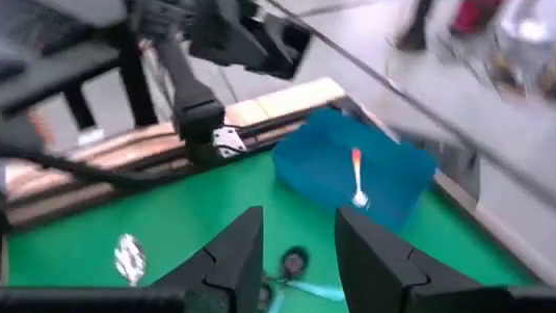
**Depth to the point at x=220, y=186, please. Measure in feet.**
~2.1 feet

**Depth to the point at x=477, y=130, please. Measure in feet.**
~7.1 feet

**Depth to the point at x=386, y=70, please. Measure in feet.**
~8.7 feet

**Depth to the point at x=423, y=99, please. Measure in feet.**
~7.9 feet

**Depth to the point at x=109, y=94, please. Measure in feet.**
~7.0 feet

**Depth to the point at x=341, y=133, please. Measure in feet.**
~2.4 feet

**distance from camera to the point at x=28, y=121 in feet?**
~2.5 feet

